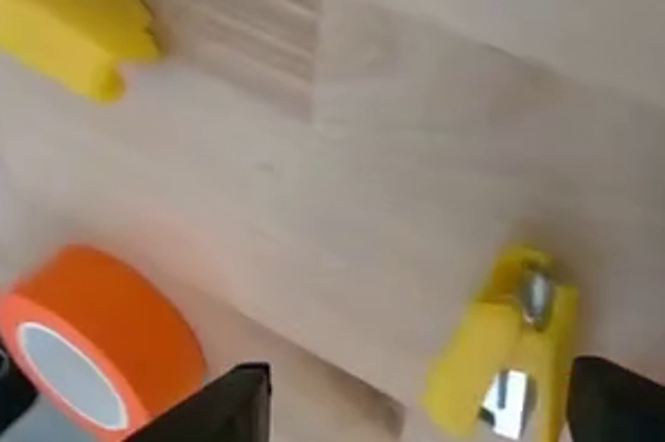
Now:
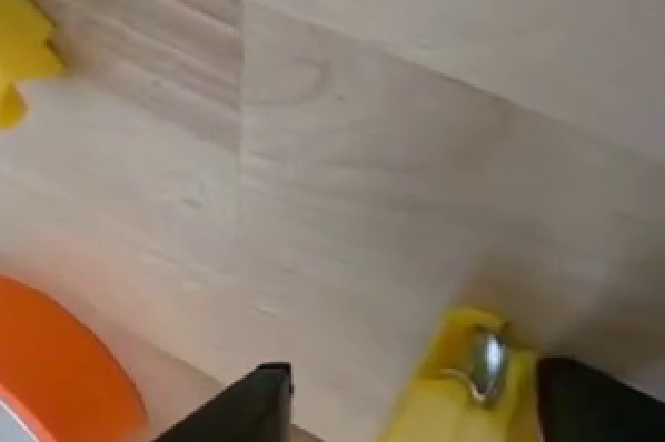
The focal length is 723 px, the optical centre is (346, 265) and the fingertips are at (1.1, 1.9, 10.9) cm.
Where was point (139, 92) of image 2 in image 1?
[223, 69]
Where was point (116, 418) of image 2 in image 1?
[181, 370]
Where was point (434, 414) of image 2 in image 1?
[489, 337]
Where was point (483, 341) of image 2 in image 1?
[532, 276]
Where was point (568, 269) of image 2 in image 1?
[602, 214]
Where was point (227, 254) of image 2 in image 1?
[295, 213]
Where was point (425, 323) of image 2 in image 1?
[476, 267]
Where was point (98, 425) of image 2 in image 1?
[165, 376]
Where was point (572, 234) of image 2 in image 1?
[604, 182]
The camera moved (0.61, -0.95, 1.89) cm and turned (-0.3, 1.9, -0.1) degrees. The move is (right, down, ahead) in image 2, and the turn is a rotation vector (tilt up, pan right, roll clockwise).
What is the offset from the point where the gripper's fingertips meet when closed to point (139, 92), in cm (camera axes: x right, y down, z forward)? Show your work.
Match in image 1: (223, 69)
Lens distortion: small
Corrected for the turn = (223, 69) rotated by (0.3, -1.9, 0.1) degrees = (198, 63)
Disparity in x = 198 - 139 = 59 px
Pixels from centre = 198 - 346 = -148 px
Depth = (focal length * move right - pixels from centre * move ahead) / disparity = (723 * 0.61 - (-148) * 1.89) / 59 = (441.03 - (-279.72)) / 59 = 720.75 / 59 = 12.2 cm
Right of the camera = (x - centre x) * depth / focal length = (139 - 346) * 12.2 / 723 = -3.5 cm
Down from the camera = (y - centre y) * depth / focal length = (92 - 265) * 12.2 / 723 = -2.9 cm
From the fingertips = (right, down, depth) - fingertips = (-3.5, -2.9, 12.2) - (1.1, 1.9, 10.9) = (-4.6, -4.8, 1.3) cm
Is that point where the fingertips would close? no
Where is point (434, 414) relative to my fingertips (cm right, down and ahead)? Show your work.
Match in image 1: (489, 337)
Lens distortion: small
Corrected for the turn = (489, 337) rotated by (0.3, -1.9, 0.1) degrees = (464, 333)
Disparity in y = 333 - 414 = -81 px
Pixels from centre = 333 - 265 = 68 px
Depth = (focal length * move down - pixels from centre * move ahead) / disparity = (723 * (-0.95) - 68 * 1.89) / (-81) = (-686.85 - 128.52) / (-81) = -815.37 / (-81) = 10.1 cm
Right of the camera = (x - centre x) * depth / focal length = (434 - 346) * 10.1 / 723 = 1.2 cm
Down from the camera = (y - centre y) * depth / focal length = (414 - 265) * 10.1 / 723 = 2.1 cm
From the fingertips = (right, down, depth) - fingertips = (1.2, 2.1, 10.1) - (1.1, 1.9, 10.9) = (0.1, 0.2, -0.8) cm
Is that point where the fingertips would close? yes
